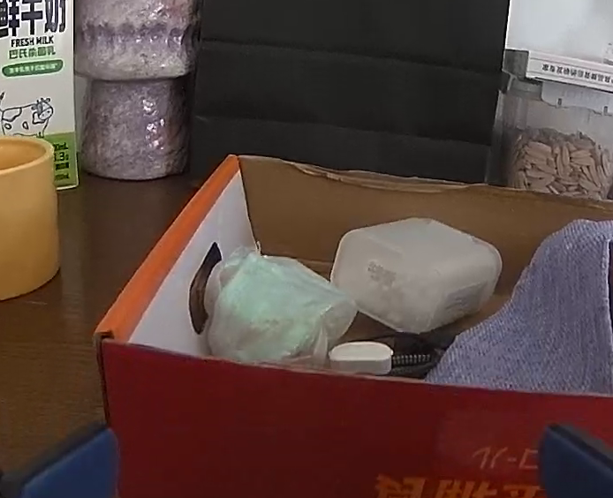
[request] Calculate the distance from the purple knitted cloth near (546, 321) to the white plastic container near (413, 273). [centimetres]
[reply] about 7.3 cm
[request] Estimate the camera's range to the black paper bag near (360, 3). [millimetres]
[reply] about 515 mm
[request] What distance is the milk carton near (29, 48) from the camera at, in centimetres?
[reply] about 48.1 cm
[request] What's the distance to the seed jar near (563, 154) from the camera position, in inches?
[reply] about 21.2 in
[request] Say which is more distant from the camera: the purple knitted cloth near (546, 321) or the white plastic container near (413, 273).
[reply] the white plastic container
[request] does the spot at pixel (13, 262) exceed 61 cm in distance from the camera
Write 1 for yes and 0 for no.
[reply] 0
